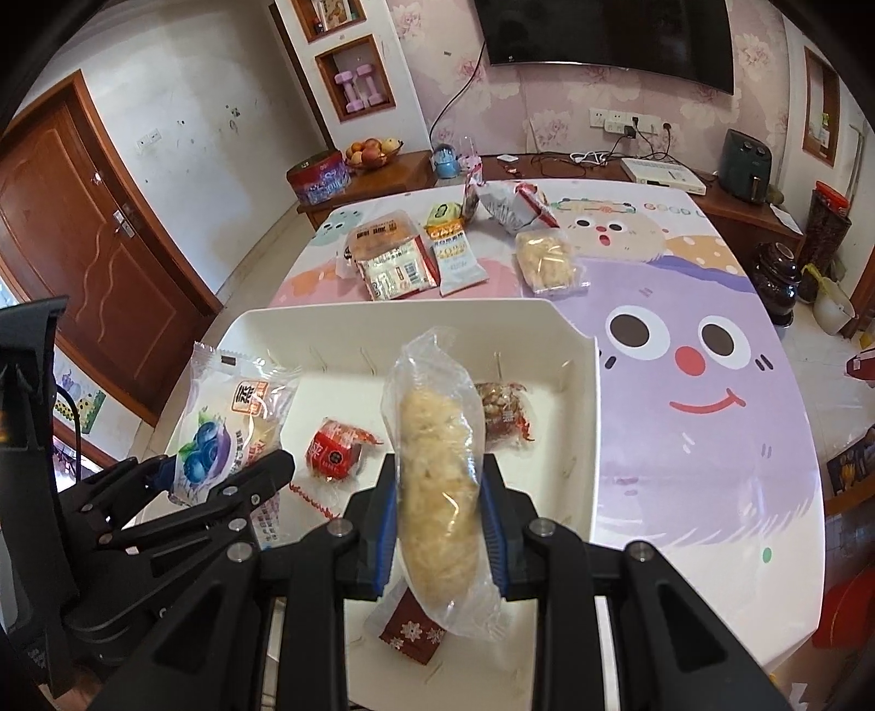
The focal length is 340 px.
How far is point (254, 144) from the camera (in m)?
1.80
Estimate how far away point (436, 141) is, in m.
1.31
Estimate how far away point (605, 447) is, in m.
0.23
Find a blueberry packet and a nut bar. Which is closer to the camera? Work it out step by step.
Blueberry packet: at (230, 427), depth ~ 13.7 cm
Nut bar: at (501, 416), depth ~ 23.3 cm
Depths: 13.7 < 23.3
Closer: blueberry packet
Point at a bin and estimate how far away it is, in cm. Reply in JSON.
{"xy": [383, 323], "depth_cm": 25.5}
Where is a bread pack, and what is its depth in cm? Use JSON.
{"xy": [383, 233], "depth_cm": 39.2}
